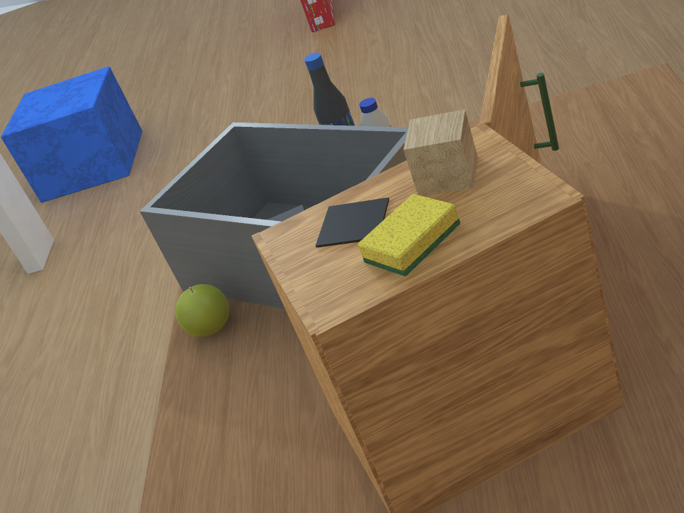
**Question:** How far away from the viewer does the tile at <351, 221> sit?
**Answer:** 3 ft

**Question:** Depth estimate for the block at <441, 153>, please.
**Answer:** 3 ft

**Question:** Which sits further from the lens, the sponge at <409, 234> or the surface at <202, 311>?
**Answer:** the surface at <202, 311>

